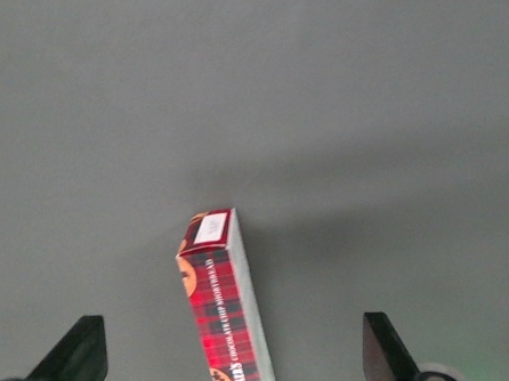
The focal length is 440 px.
Prompt: Which one, up or down in the camera frame, makes the tool point straight at the red cookie box at (225, 327)?
Response: down

Prompt: The gripper needs to line up with the red cookie box at (225, 327); what side-to-side move does that take? No need to be exact.
Response: left: 20 mm

Prompt: By how much should the gripper move forward to bring its tips level with the red cookie box at (225, 327)? No need to be exact.
Response: 209 mm

